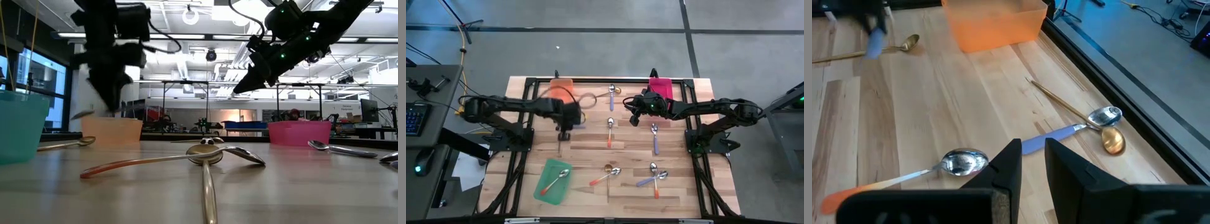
<question>The gold spoon at <1110, 140>: still ahead of the fingertips after they advance 30 centimetres in the direction they face?</question>
<answer>No.</answer>
<question>how far to strafe and how far to raise or lower to aim at the orange-red-handled spoon at <961, 163>
In cm, please. Roughly is fine. Don't use digits.</question>
<answer>Seven centimetres to the left / eight centimetres down.</answer>
<question>How far ahead of your fingertips is the orange-red-handled spoon at <961, 163>, counting only the way the gripper faces? In cm, please. Roughly is fine. Don't use digits.</question>
<answer>Eleven centimetres.</answer>
<question>fingertips to the purple-blue-handled spoon at <1060, 132> under 10 centimetres?</question>
<answer>No.</answer>
<question>side-to-side offset of the gold spoon at <1110, 140> from fingertips
In cm, please. Roughly is fine. Don't use digits.</question>
<answer>Twelve centimetres to the right.</answer>
